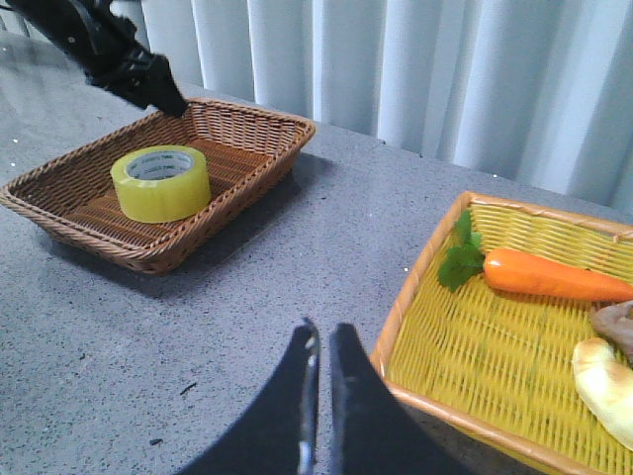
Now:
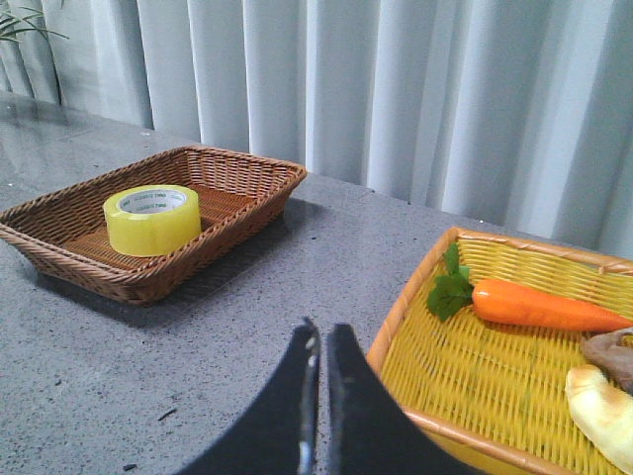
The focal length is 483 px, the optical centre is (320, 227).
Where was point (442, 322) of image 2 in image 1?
[453, 291]
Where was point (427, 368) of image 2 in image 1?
[437, 342]
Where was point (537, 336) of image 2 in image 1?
[547, 305]
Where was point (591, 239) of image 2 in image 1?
[608, 191]
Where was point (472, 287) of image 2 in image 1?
[483, 256]
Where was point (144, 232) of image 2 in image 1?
[154, 199]
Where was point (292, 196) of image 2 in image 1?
[301, 151]
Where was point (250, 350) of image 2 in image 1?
[264, 321]
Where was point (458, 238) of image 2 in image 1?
[471, 204]
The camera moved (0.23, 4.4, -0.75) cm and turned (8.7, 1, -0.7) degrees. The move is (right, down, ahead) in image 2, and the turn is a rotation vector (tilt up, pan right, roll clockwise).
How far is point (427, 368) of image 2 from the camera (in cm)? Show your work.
Match in image 1: (437, 342)
Lens distortion: small
With the camera's turn undone = (437, 342) rotated by (-8.7, -1, 0.7) degrees = (432, 424)
Parallax in y = 424 - 368 = 56 px
Pixels from centre = 424 - 227 = 197 px
Depth = (focal length * move down - pixels from centre * move ahead) / parallax = (483 * 4.4 - 197 * (-0.75)) / 56 = (2125.2 - (-147.75)) / 56 = 2272.95 / 56 = 40.6 cm
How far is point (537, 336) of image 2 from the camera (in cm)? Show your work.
Match in image 1: (547, 305)
Lens distortion: small
With the camera's turn undone = (547, 305) rotated by (-8.7, -1, 0.7) degrees = (544, 385)
Parallax in y = 385 - 336 = 49 px
Pixels from centre = 385 - 227 = 158 px
Depth = (focal length * move down - pixels from centre * move ahead) / parallax = (483 * 4.4 - 158 * (-0.75)) / 49 = (2125.2 - (-118.5)) / 49 = 2243.7 / 49 = 45.8 cm
